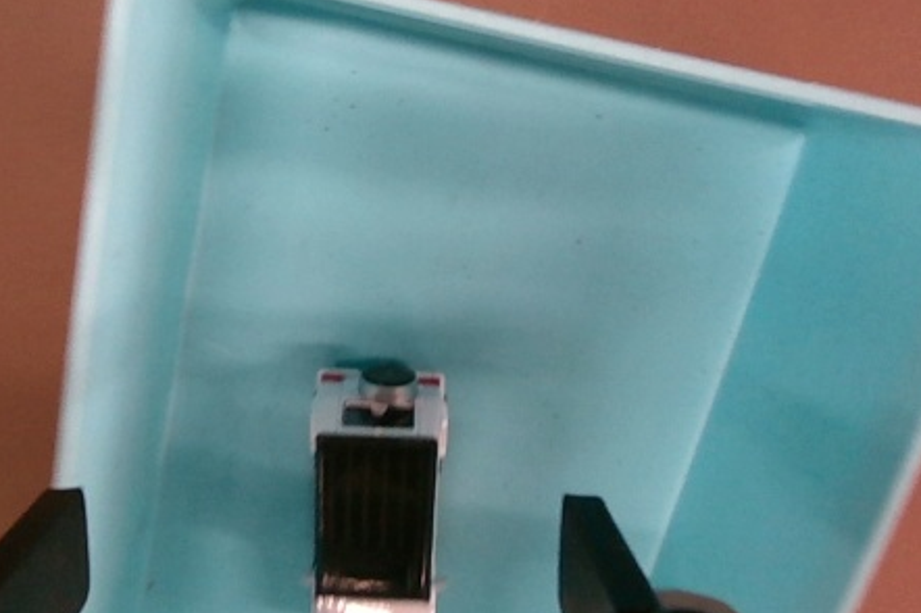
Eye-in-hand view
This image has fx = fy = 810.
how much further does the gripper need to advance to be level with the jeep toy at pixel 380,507 10.6 cm
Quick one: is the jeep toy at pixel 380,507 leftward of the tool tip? No
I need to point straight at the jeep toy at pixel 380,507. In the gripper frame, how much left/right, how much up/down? 1.0 cm right / 5.0 cm down
